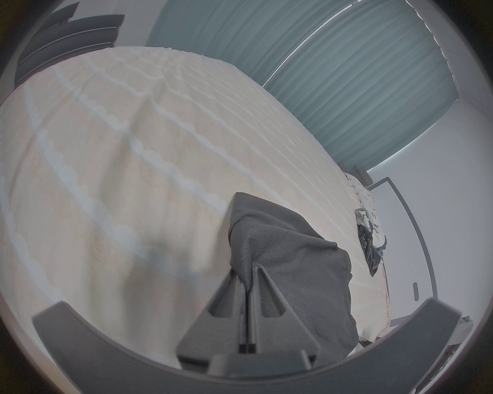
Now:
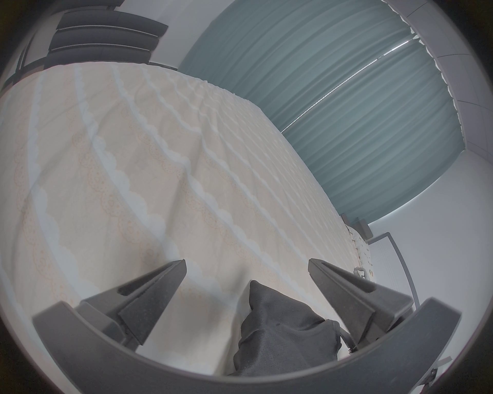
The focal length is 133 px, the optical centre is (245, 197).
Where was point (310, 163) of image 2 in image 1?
[298, 114]
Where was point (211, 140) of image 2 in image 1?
[175, 83]
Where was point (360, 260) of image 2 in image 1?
[361, 204]
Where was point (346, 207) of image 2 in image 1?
[342, 155]
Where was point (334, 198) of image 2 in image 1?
[328, 147]
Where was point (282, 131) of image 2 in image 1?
[263, 85]
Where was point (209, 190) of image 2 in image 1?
[171, 110]
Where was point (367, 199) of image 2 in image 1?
[362, 145]
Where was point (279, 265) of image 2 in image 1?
[251, 171]
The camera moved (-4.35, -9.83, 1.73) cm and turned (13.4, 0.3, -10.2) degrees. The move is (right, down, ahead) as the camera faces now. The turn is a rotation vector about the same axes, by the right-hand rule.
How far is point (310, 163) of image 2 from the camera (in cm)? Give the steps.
Same point in image 1: (298, 114)
Lens distortion: too large to triangulate
Depth by eye ~ 140.3 cm
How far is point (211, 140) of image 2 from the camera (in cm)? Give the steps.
Same point in image 1: (175, 83)
Lens distortion: too large to triangulate
Depth by eye ~ 23.8 cm
